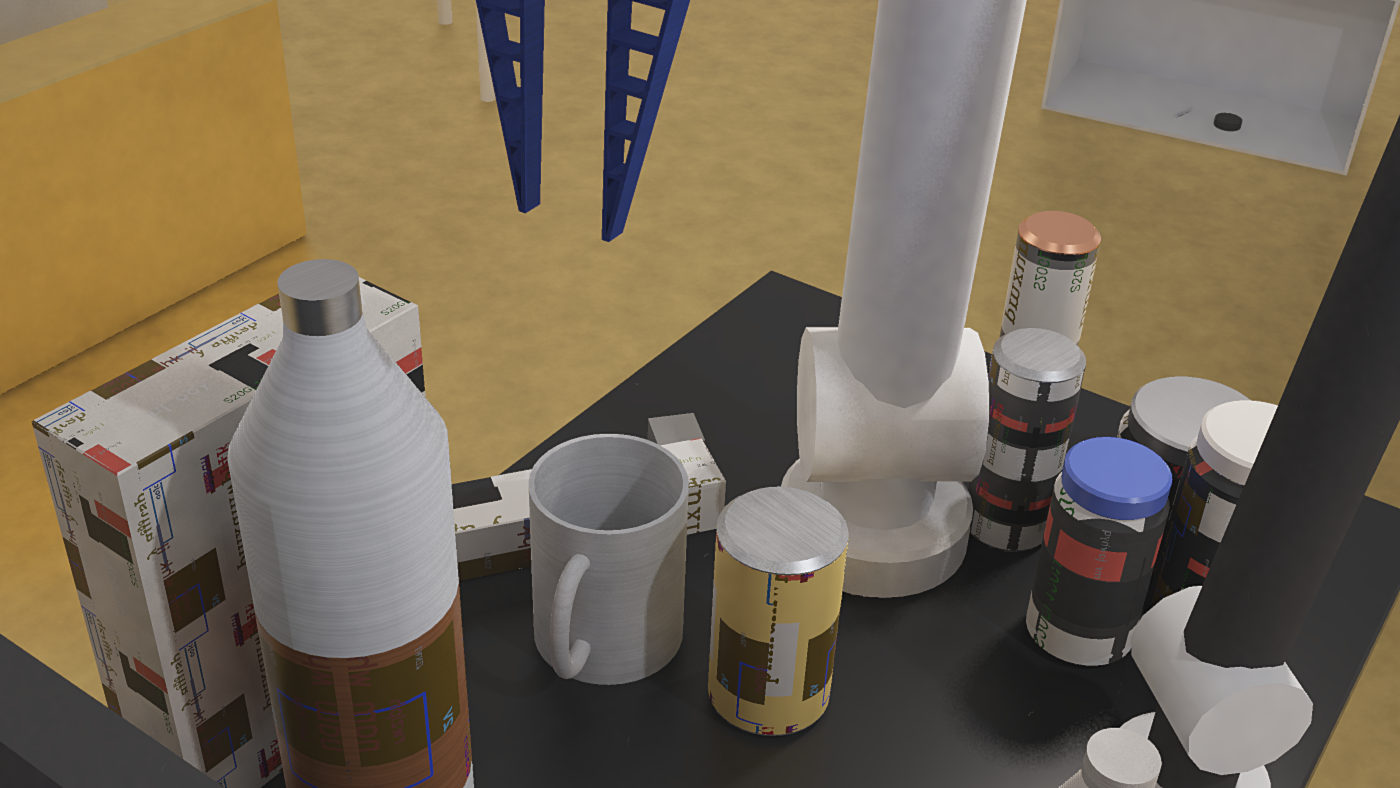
[request] Who is nearer to the camera, the can @ (775, 609) or the bottle @ (351, 552)? Format: JSON
[reply] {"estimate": "bottle"}
[request] Depth to the mug @ (608, 566), please. Use inches. A rough figure will do. Format: JSON
[reply] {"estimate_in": 31}
[request] For this image, is the spot at (61, 668) less than 100 inches away from the camera? Format: JSON
[reply] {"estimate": true}
[request] Say the depth of the spot at (661, 620). Use inches. A rough figure will do. Format: JSON
[reply] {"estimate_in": 33}
[request] In terms of distance from the camera, does the spot at (667, 171) exceed the spot at (893, 570)? Format: JSON
[reply] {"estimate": true}
[request] Is the spot at (1366, 216) farther from the camera than the spot at (298, 144)? Format: JSON
[reply] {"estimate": false}
[request] How distant is the mug @ (608, 566) from the can @ (775, 609)? Use inches. A rough figure will do. Format: JSON
[reply] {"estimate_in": 4}
